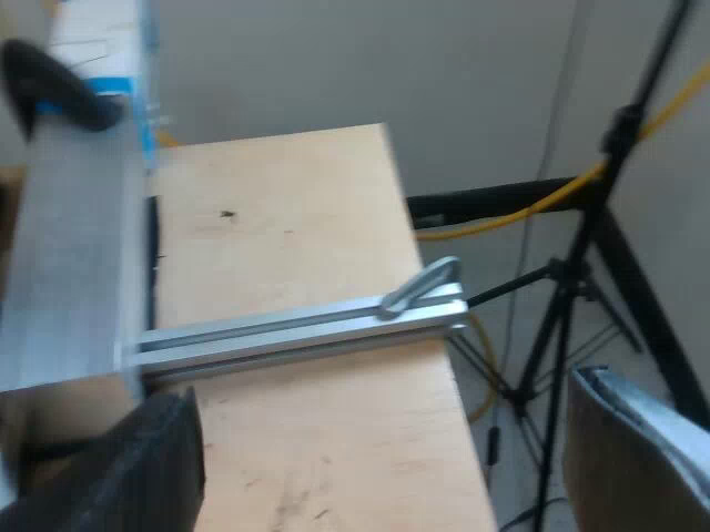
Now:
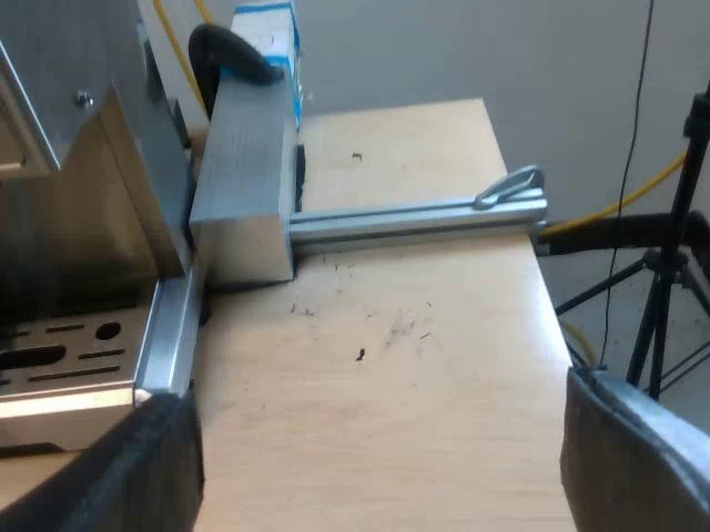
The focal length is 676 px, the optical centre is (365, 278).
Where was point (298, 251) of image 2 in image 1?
[152, 382]
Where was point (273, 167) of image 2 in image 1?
[109, 282]
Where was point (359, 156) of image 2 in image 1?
[232, 216]
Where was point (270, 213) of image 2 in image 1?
[106, 373]
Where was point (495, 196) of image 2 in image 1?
[404, 301]
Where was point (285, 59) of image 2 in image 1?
[126, 83]
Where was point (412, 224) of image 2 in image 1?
[301, 342]
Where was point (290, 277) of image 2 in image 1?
hidden
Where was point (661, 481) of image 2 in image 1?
on the gripper
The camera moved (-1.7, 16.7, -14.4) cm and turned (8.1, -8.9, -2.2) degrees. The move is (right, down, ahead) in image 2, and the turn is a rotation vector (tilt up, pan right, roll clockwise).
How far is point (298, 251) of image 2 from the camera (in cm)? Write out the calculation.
Match in image 1: (152, 382)
Lens distortion: small
Without the rotation = (152, 382) rotated by (-8.1, 8.9, 2.2) degrees = (253, 471)
Parallax in y = 471 - 251 = 220 px
Pixels from centre = 471 - 278 = 193 px
Depth = (focal length * move down - pixels from centre * move ahead) / parallax = (676 * 16.7 - 193 * (-14.4)) / 220 = (11289.2 - (-2779.2)) / 220 = 14068.4 / 220 = 63.9 cm
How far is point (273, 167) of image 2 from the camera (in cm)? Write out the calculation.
Match in image 1: (109, 282)
Lens distortion: small
Without the rotation = (109, 282) rotated by (-8.1, 8.9, 2.2) degrees = (220, 369)
Parallax in y = 369 - 167 = 202 px
Pixels from centre = 369 - 278 = 91 px
Depth = (focal length * move down - pixels from centre * move ahead) / parallax = (676 * 16.7 - 91 * (-14.4)) / 202 = (11289.2 - (-1310.4)) / 202 = 12599.6 / 202 = 62.4 cm
